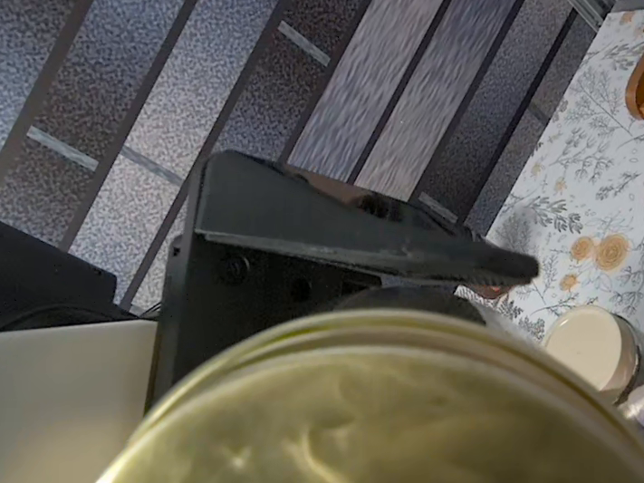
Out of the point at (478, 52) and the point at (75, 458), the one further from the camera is the point at (478, 52).
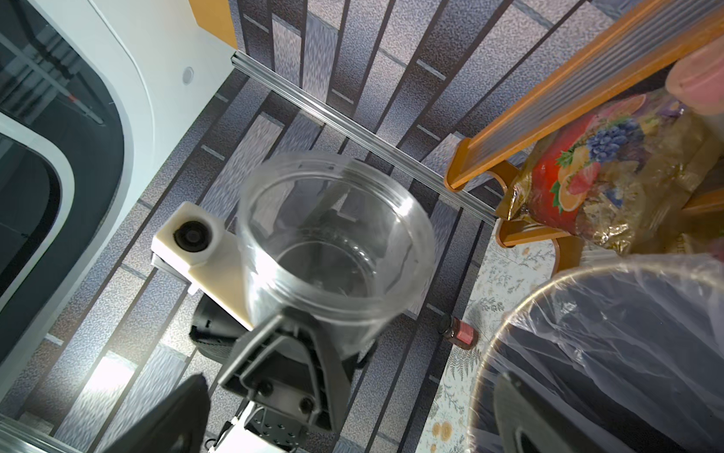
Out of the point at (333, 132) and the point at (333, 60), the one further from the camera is the point at (333, 132).
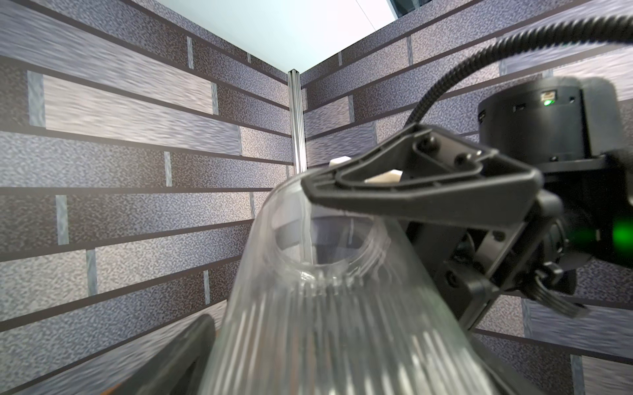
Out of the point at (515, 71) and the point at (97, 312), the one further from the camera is the point at (515, 71).
